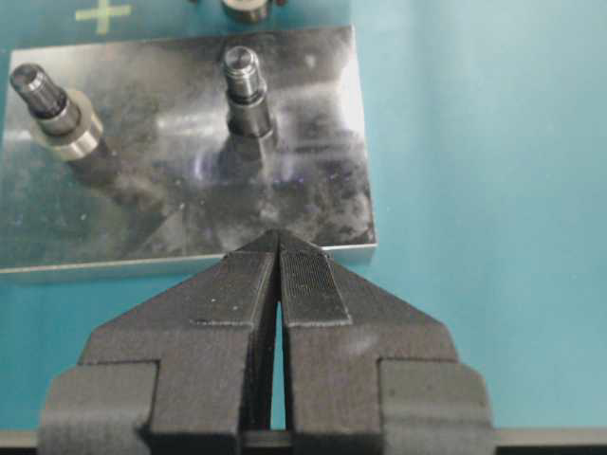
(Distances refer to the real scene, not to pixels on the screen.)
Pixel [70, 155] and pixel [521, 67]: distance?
Approx. 0.198 m

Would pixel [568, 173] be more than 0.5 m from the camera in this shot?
No

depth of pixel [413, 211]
Approx. 0.253 m

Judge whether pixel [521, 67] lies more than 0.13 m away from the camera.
Yes

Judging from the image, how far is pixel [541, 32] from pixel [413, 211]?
Approx. 0.108 m

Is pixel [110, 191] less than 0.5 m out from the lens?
Yes

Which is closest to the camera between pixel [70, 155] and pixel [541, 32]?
Pixel [70, 155]

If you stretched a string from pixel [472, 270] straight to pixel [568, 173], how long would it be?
Approx. 0.061 m

